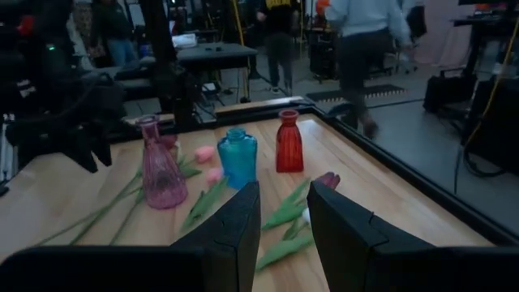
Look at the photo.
### Seen from the wrist camera, should the robot steer its gripper right or left to approach the blue vase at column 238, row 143?
Left.

### If this photo were flipped vertically, would the blue vase appear on the right or left side of the gripper?
Left.

